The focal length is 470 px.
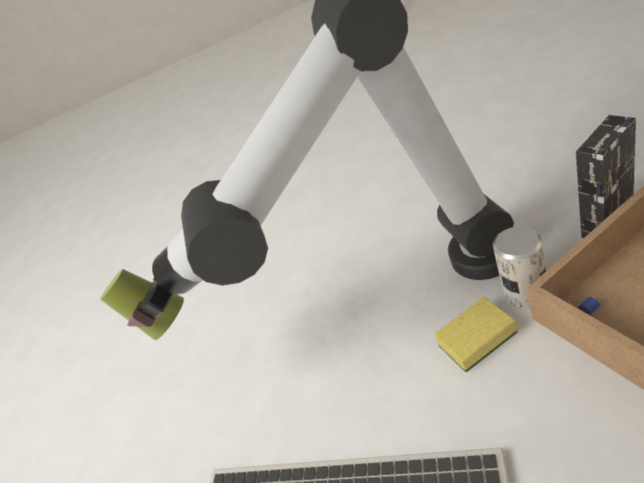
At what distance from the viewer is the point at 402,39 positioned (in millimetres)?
536

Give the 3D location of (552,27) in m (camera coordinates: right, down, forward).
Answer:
(0.645, -0.598, 1.326)

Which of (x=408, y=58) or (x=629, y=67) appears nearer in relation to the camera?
(x=408, y=58)

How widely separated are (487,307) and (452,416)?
174mm

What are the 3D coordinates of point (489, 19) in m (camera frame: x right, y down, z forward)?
(0.536, -0.712, 1.521)

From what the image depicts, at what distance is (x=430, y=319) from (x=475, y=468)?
0.26 metres

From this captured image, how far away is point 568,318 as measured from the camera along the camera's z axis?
2.083ft

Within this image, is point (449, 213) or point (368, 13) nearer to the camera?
point (368, 13)

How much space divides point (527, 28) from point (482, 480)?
1.28 m

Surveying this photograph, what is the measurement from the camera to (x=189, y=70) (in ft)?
8.21

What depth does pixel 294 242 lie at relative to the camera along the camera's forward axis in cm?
109.2

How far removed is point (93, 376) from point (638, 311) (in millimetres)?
1031

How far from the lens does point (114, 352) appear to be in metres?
1.06

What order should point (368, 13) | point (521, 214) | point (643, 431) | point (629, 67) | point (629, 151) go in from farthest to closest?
point (629, 67)
point (521, 214)
point (629, 151)
point (643, 431)
point (368, 13)

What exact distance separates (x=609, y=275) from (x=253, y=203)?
0.56 meters

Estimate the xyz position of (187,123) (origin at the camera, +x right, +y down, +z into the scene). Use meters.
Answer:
(-0.551, -0.482, 1.938)

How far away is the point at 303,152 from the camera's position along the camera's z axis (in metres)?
0.54

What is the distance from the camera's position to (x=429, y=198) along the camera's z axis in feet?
3.33

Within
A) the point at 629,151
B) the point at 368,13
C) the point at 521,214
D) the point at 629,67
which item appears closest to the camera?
the point at 368,13

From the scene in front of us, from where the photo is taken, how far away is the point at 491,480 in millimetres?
575

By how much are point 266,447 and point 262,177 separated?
0.46 metres

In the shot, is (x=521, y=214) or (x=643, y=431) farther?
(x=521, y=214)

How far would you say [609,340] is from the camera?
588 millimetres
